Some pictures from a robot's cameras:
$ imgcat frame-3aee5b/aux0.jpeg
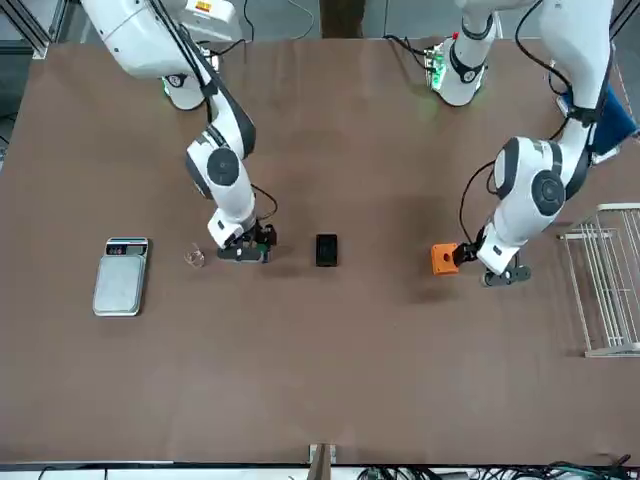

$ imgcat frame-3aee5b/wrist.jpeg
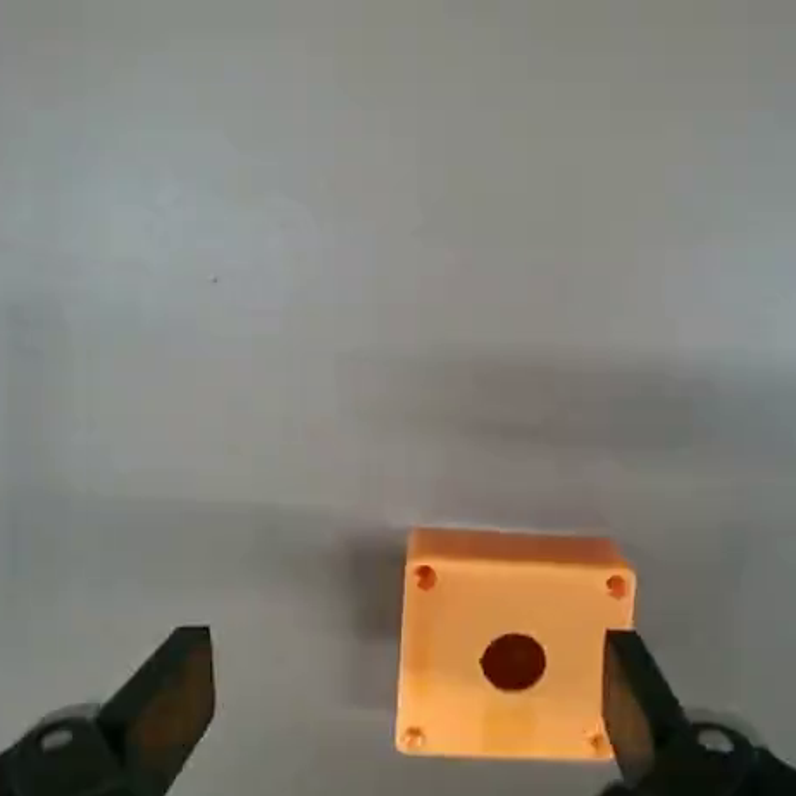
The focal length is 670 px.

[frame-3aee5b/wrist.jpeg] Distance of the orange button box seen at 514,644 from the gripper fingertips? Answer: 3.0 in.
